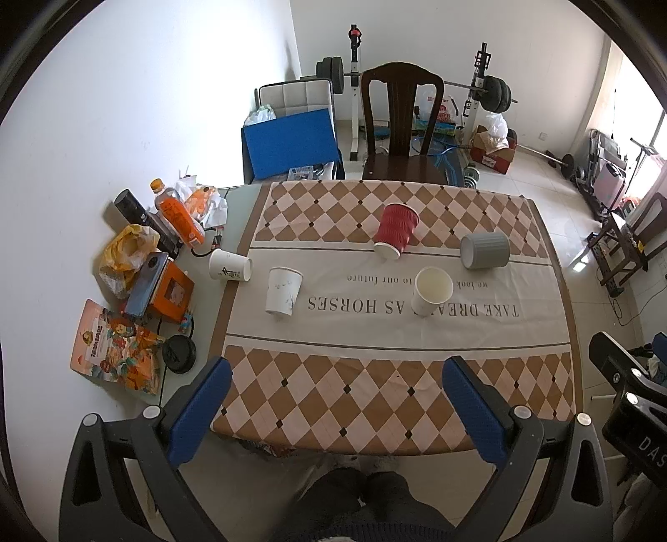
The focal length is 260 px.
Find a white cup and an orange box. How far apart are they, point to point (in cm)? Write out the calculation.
White cup: at (230, 265), depth ≈ 54.5 cm
Orange box: at (171, 292), depth ≈ 50.4 cm
Difference across the image ≈ 15.4 cm
Depth difference = 54.5 - 50.4 = 4.1 cm
Straight-line distance = √(difference across the image² + depth difference²) = √(15.4² + 4.1²) = 15.9 cm
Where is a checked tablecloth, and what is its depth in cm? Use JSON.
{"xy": [333, 387], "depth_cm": 46.1}
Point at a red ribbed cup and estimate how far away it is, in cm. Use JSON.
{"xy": [394, 230], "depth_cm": 54.1}
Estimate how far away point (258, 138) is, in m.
1.079
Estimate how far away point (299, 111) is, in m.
1.168
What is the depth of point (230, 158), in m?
0.996
